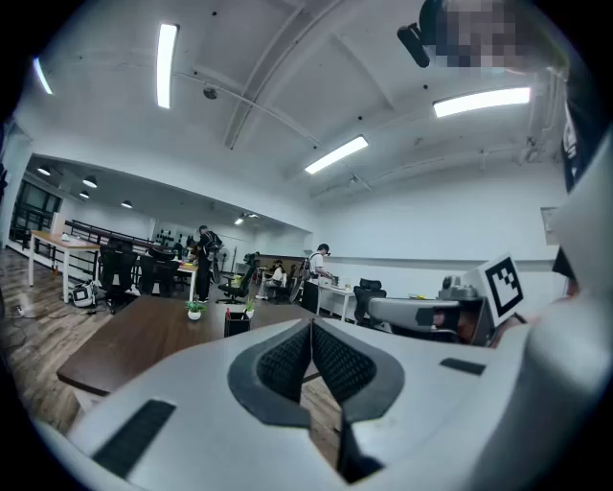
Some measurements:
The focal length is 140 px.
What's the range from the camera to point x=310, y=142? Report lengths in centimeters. Roughly 246.0 cm.
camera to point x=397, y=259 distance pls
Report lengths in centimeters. Estimated at 252.9 cm.
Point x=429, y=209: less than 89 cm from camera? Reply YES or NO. NO
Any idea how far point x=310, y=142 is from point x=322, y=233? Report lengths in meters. Best guess: 2.300 m.
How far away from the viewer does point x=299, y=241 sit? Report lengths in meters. Looks like 4.754 m.
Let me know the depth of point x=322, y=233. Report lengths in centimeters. 400.8 cm from the camera.
